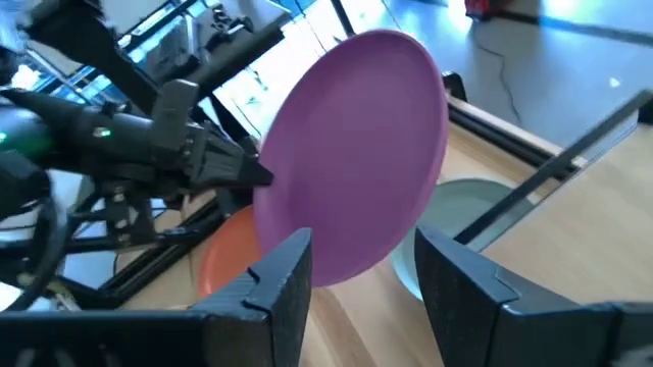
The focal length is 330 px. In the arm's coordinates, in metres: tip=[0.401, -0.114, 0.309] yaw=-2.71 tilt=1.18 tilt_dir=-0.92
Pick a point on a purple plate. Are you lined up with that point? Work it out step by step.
Purple plate: pixel (356, 153)
Going straight down, the gripper lands: below the image
Gap right in the image ≈ -0.028 m
Gap up in the image ≈ 0.130 m
Image right, in the arm's axes = (cos(yaw), sin(yaw)) = (cos(-2.71), sin(-2.71)) = (-0.908, -0.418)
Image up, in the arm's axes = (-sin(yaw), cos(yaw)) = (0.418, -0.908)
Move = gap right × image right + gap up × image up = -0.028 × (-0.908, -0.418) + 0.130 × (0.418, -0.908) = (0.080, -0.106) m
Target = tip + move = (0.401, -0.114) + (0.080, -0.106) = (0.481, -0.220) m
Length of the move = √(0.080² + (-0.106)²) = 0.133 m
Lined up (within 0.02 m)? 0.133 ≥ 0.02, so no
